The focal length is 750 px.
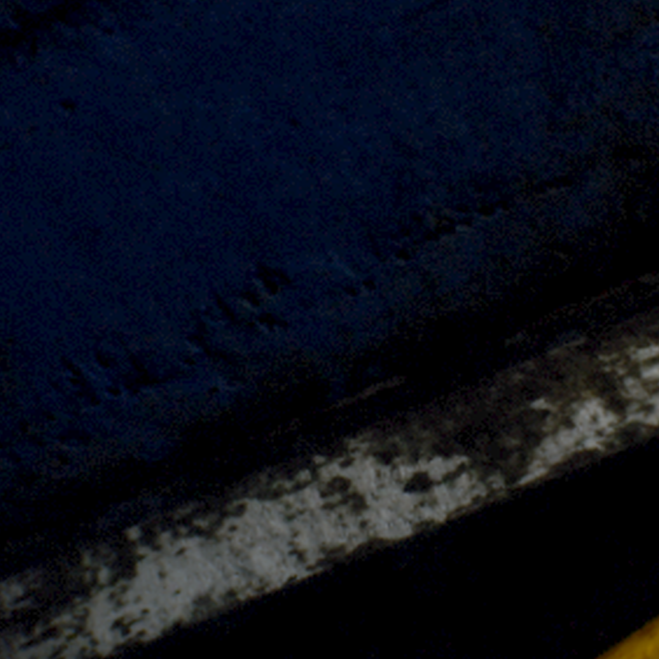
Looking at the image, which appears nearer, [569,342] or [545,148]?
[545,148]

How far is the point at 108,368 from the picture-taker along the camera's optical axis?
818 mm

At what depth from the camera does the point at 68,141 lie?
72 centimetres

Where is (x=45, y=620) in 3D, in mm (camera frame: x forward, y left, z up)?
(887, 311, -323)

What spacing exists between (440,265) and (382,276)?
63 millimetres

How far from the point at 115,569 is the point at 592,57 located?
744 millimetres

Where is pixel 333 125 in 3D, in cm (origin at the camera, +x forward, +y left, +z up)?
(71, -1, 20)

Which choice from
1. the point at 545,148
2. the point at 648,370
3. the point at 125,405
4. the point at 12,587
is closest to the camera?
the point at 545,148

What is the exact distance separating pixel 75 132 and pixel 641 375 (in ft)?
2.02

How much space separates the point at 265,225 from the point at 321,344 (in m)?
0.14

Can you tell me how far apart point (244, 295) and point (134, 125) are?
196mm

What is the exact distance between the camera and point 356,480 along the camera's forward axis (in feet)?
2.71

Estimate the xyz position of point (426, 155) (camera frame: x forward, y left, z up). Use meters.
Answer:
(0.73, -0.10, 0.17)

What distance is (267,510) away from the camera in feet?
2.77

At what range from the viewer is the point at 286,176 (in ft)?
2.40

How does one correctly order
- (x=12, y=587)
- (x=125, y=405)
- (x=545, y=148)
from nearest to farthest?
(x=545, y=148)
(x=125, y=405)
(x=12, y=587)

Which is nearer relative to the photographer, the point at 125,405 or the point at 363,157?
the point at 363,157

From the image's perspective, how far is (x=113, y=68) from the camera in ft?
2.26

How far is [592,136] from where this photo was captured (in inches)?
28.3

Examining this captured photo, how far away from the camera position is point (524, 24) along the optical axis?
2.21ft

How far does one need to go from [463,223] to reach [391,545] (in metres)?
0.35

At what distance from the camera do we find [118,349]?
2.65ft
